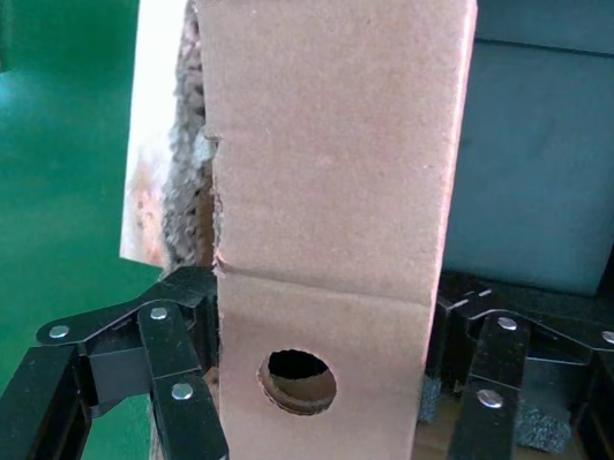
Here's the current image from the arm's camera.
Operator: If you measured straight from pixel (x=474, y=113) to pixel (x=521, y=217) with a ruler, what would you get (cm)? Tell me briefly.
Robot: 8.9 cm
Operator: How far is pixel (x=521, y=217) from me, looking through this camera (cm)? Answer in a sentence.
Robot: That's 39.9 cm.
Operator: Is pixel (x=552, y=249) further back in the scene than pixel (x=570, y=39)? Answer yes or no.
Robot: yes
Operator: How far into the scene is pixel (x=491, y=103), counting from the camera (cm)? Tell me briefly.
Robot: Looks like 37.7 cm.
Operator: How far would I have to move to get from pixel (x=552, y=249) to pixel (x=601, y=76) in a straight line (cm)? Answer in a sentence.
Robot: It comes to 13.0 cm.
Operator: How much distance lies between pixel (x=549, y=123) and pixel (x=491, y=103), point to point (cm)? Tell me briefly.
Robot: Around 4.4 cm, point to point.
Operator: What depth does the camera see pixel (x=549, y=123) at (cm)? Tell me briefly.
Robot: 37.3 cm or so.
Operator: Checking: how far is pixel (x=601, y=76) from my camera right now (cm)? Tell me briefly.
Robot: Close to 35.6 cm.
